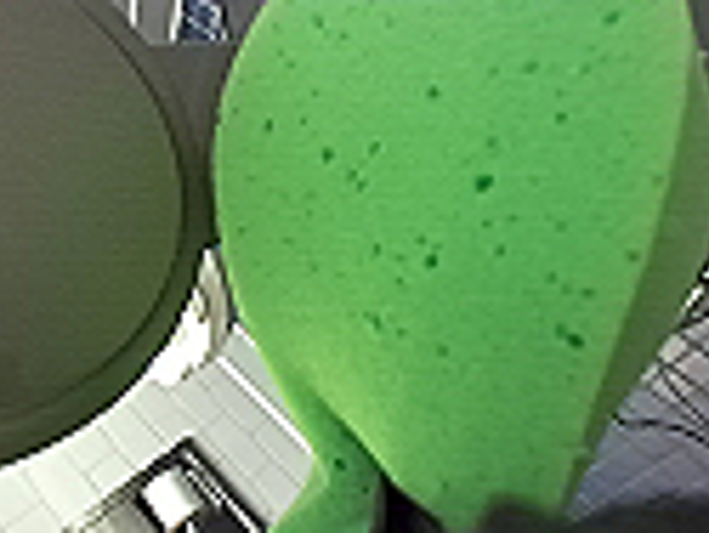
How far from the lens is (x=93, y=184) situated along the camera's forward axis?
12.5 cm

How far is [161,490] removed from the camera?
1.05 m

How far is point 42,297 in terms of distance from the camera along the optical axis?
118 mm

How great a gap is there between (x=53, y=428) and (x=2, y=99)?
8.0 centimetres

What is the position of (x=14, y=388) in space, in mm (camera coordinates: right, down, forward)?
(-81, 29, 116)

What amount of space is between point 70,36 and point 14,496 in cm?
117.0

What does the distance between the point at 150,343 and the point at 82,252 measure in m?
0.03

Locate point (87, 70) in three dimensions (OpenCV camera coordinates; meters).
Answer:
(-0.067, -0.050, 0.124)

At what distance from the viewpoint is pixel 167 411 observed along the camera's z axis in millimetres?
1132

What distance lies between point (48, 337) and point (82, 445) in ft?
3.74

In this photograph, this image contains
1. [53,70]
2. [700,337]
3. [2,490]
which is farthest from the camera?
[2,490]

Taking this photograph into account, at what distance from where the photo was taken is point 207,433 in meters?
1.12

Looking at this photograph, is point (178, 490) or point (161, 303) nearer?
point (161, 303)

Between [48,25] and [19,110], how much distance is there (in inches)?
0.88

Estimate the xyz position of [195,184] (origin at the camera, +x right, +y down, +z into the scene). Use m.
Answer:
(-0.048, -0.025, 0.150)

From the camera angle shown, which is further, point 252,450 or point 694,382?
point 252,450

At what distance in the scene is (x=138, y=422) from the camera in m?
1.11

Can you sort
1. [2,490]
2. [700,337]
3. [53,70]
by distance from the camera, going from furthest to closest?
1. [2,490]
2. [700,337]
3. [53,70]

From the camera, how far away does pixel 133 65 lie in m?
0.13

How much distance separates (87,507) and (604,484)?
3.237 ft

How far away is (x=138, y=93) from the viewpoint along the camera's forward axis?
0.440ft

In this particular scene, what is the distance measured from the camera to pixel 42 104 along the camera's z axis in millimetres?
117

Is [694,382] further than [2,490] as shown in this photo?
No
